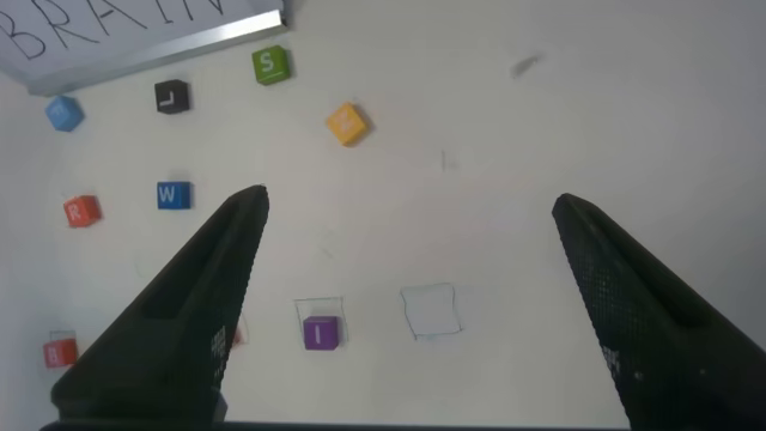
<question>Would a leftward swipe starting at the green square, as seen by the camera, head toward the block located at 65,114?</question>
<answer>yes</answer>
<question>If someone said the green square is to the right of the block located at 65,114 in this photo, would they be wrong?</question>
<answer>no</answer>
